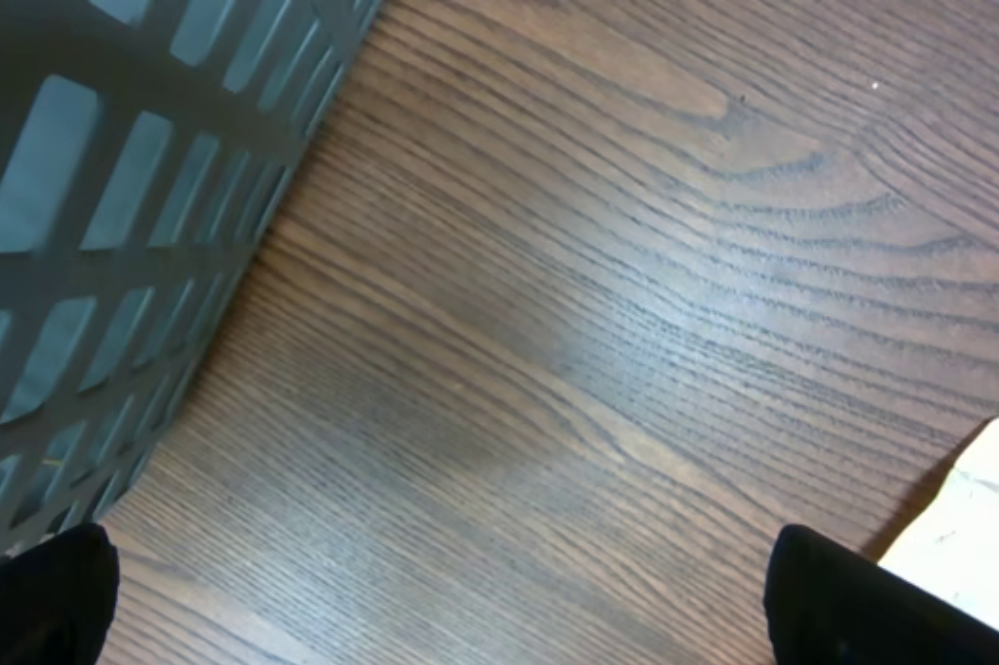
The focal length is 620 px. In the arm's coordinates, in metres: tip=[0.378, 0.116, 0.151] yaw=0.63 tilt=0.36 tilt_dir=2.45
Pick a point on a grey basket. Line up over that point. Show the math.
Grey basket: pixel (2, 290)
Where the gripper would land: (467, 384)
Offset right in the picture ≈ -0.065 m
Offset up in the picture ≈ 0.041 m
Picture right, in the arm's axes = (cos(yaw), sin(yaw)) = (cos(0.63), sin(0.63)) = (0.808, 0.589)
Picture up, in the arm's axes = (-sin(yaw), cos(yaw)) = (-0.589, 0.808)
Move = offset right × picture right + offset up × picture up = -0.065 × (0.808, 0.589) + 0.041 × (-0.589, 0.808) = (-0.077, -0.005) m
Target = tip + move = (0.378, 0.116) + (-0.077, -0.005) = (0.301, 0.111) m
Distance to move = √((-0.077)² + (-0.005)²) = 0.077 m
Lined up before moving (within 0.02 m)? 0.077 ≥ 0.02, so no
